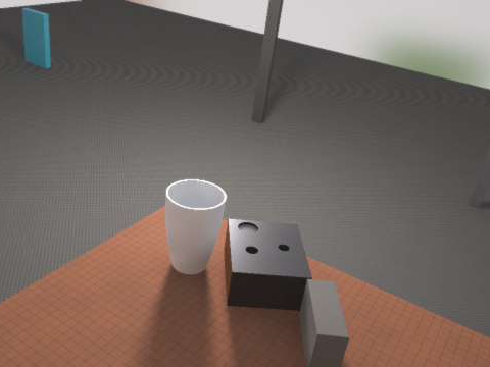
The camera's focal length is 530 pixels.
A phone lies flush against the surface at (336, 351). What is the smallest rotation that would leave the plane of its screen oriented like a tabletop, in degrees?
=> 90
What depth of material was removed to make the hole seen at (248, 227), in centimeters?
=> 0.5
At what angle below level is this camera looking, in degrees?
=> 28
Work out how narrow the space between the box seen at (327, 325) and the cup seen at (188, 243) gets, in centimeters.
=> 16.4
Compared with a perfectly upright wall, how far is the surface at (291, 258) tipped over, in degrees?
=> 90
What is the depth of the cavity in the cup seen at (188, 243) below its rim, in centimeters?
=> 13.4
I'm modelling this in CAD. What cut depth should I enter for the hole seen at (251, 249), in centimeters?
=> 1.0
